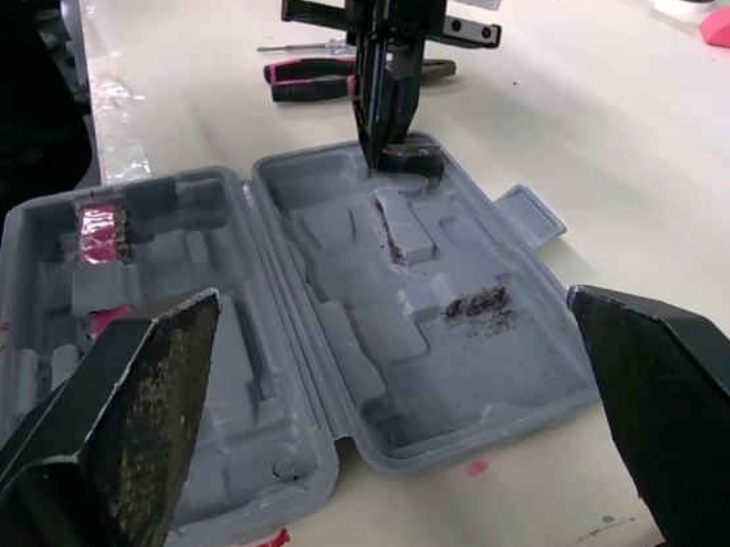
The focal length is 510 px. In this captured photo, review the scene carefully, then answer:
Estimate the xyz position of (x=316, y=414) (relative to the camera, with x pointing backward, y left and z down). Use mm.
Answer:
(-196, 19, 54)

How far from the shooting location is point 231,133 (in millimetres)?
368

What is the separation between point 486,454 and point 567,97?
12.76 inches

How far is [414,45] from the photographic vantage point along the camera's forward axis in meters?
0.274

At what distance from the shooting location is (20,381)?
19.1 centimetres

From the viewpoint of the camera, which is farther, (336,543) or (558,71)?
(558,71)

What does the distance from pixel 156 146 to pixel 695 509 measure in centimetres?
36.4

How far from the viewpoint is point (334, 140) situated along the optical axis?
0.364 metres

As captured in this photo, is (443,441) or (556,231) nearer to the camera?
(443,441)

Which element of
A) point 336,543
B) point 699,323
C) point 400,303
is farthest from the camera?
point 400,303

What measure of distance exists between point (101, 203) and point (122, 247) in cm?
3.5

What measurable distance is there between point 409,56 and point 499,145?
0.378 ft

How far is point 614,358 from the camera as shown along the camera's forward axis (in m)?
0.087

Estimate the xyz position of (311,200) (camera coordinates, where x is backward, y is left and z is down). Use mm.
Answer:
(-305, 33, -43)

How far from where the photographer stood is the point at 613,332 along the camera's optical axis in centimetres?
8.7

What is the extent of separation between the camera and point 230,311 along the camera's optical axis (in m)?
0.235

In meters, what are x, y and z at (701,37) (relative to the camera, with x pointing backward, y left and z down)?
(-0.525, -0.340, -0.239)

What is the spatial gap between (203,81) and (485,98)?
0.231 meters

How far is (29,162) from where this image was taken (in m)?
0.776

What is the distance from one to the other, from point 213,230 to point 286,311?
3.43 inches

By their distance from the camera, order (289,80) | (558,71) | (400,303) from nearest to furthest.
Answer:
(400,303)
(289,80)
(558,71)

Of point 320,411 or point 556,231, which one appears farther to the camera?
point 556,231

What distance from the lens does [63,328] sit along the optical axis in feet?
0.753
